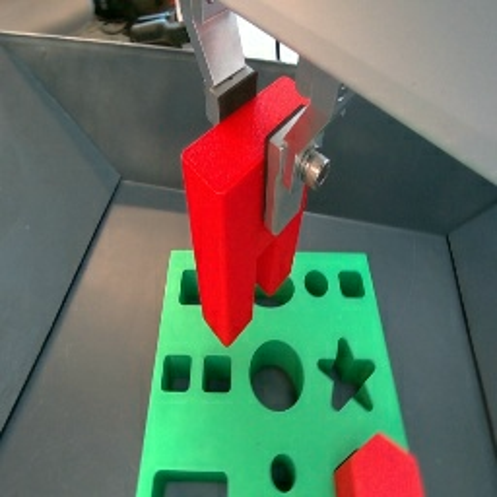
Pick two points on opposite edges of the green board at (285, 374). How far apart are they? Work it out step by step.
Real span ~ 22.7 cm
Endpoints: (154, 374), (391, 374)
Apparent span = 391 - 154 = 237 px
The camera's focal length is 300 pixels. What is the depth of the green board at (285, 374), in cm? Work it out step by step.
Distance from the camera = focal length * real span / apparent span = 300 * 22.7 / 237 = 28.7 cm
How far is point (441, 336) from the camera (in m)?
0.361
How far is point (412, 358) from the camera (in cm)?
34.9
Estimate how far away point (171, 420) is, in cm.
26.9
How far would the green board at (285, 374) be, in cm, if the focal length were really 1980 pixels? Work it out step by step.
Distance from the camera = focal length * real span / apparent span = 1980 * 22.7 / 237 = 189.6 cm
